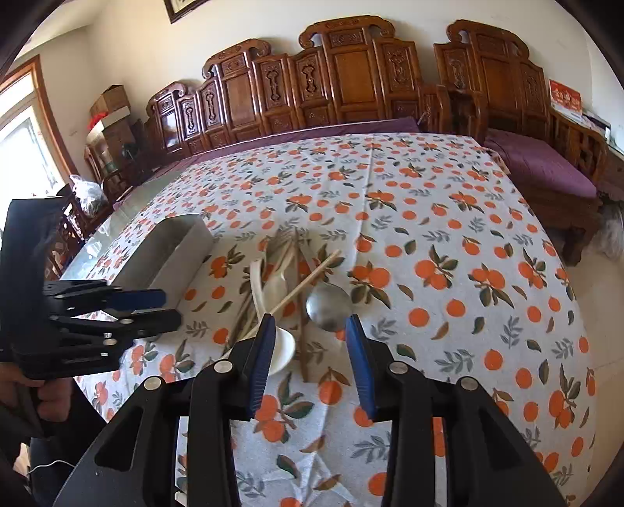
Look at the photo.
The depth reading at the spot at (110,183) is 52 inches.
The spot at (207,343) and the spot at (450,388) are 10 inches apart.
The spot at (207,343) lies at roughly 10 inches from the camera.
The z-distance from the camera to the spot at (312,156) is 22 inches.
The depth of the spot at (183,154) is 61 inches.
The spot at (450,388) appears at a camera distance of 3 inches.
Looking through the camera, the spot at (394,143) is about 21 inches away.
